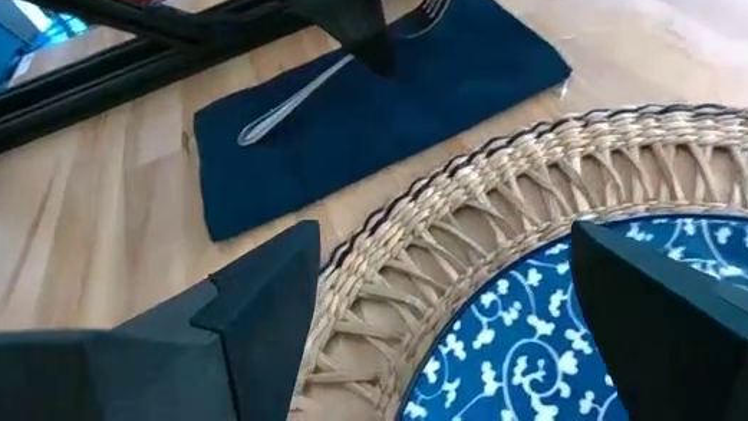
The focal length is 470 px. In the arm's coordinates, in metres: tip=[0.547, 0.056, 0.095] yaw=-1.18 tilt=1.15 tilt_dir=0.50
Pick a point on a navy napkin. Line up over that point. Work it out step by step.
Navy napkin: pixel (381, 119)
Spot straight below the gripper: (496, 378)
Gap right in the image: about -0.054 m
Gap up in the image: about 0.166 m
Image right, in the arm's axes = (cos(yaw), sin(yaw)) = (cos(-1.18), sin(-1.18)) = (0.381, -0.925)
Image up, in the arm's axes = (-sin(yaw), cos(yaw)) = (0.925, 0.381)
Move = gap right * image right + gap up * image up = -0.054 * (0.381, -0.925) + 0.166 * (0.925, 0.381) = (0.133, 0.113) m
Target = tip + move = (0.547, 0.056) + (0.133, 0.113) = (0.680, 0.169) m
Length of the move = sqrt(0.133^2 + 0.113^2) = 0.175 m
Lined up to begin with (within 0.02 m)? 0.175 >= 0.02, so no
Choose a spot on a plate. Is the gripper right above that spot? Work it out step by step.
Plate: pixel (543, 335)
Spot straight below the gripper: (496, 378)
Gap right in the image: about 0.019 m
Gap up in the image: about 0.015 m
Image right, in the arm's axes = (cos(yaw), sin(yaw)) = (cos(-1.18), sin(-1.18)) = (0.381, -0.925)
Image up, in the arm's axes = (-sin(yaw), cos(yaw)) = (0.925, 0.381)
Move = gap right * image right + gap up * image up = 0.019 * (0.381, -0.925) + 0.015 * (0.925, 0.381) = (0.021, -0.012) m
Target = tip + move = (0.547, 0.056) + (0.021, -0.012) = (0.568, 0.044) m
Length of the move = sqrt(0.021^2 + (-0.012)^2) = 0.024 m
Lined up (within 0.02 m)? 0.024 >= 0.02, so no
